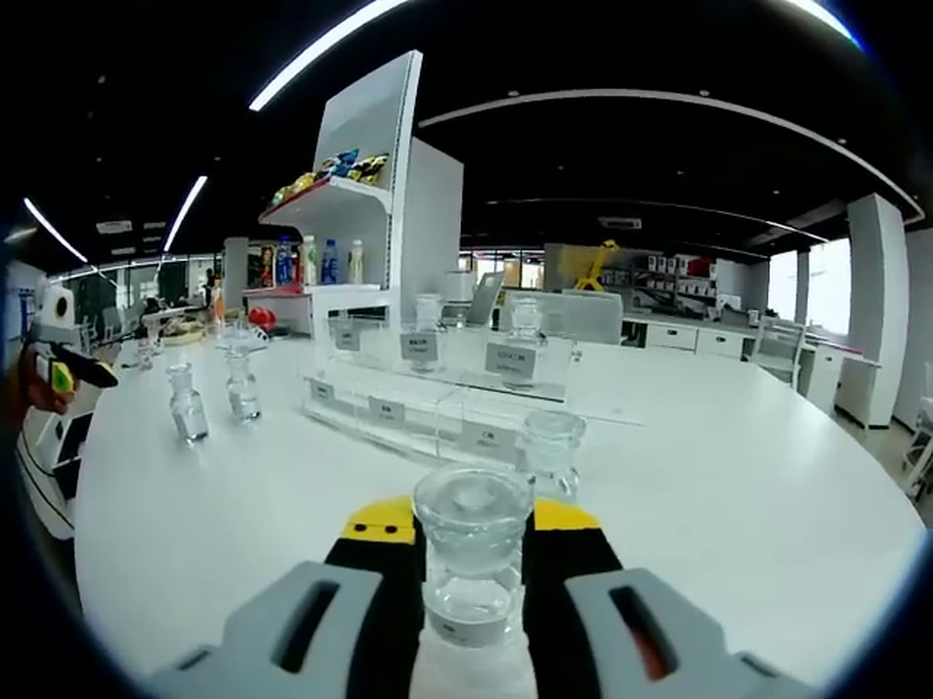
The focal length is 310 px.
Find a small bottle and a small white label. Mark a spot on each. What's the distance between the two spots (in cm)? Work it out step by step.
Small bottle: at (354, 262), depth ≈ 107.1 cm
Small white label: at (506, 360), depth ≈ 29.9 cm
Offset in the image plane ≈ 60.6 cm
Depth offset = 107.1 - 29.9 = 77.2 cm
Straight-line distance = √(offset in the image plane² + depth offset²) = √(60.6² + 77.2²) = 98.1 cm
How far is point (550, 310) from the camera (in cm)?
110.1
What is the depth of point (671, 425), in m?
0.354
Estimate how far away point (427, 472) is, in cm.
26.5
